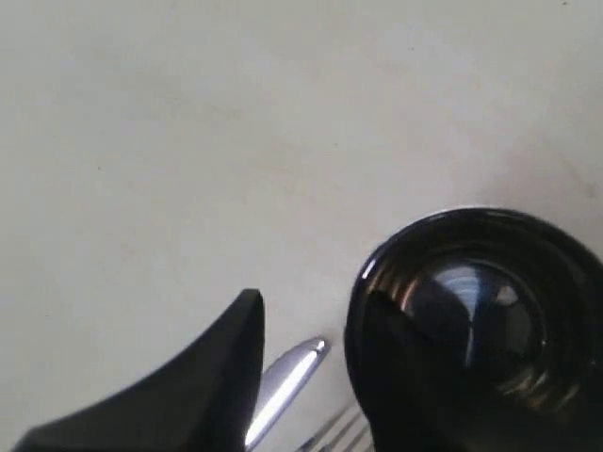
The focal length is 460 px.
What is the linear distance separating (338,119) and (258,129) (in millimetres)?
39

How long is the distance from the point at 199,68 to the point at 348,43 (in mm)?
77

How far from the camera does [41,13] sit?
0.272m

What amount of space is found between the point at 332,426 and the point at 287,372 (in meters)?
0.028

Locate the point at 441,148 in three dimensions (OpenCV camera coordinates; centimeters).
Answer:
(6.0, -2.5, 19.9)

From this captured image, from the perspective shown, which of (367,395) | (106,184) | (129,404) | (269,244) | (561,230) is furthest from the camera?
(106,184)

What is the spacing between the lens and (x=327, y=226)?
20.7cm

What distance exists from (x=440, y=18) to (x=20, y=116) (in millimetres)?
230

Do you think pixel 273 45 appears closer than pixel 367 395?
No

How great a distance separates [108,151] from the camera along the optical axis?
0.802 ft

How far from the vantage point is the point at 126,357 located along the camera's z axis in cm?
22.3

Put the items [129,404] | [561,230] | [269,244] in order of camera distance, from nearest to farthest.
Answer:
[129,404] < [561,230] < [269,244]

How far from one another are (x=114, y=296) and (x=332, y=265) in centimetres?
11.0

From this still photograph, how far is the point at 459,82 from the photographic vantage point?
0.661 feet

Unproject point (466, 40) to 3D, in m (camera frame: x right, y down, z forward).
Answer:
(0.072, -0.073, 0.204)

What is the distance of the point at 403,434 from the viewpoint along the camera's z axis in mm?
77

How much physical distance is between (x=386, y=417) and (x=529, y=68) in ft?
0.535

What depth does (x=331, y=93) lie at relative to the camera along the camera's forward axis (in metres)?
0.217

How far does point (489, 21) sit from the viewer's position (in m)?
0.203

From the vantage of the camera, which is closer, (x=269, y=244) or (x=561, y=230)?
(x=561, y=230)

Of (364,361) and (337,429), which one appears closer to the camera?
(364,361)

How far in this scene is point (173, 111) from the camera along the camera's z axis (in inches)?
9.35

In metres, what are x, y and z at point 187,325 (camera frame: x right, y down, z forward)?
(-0.053, 0.055, 0.217)
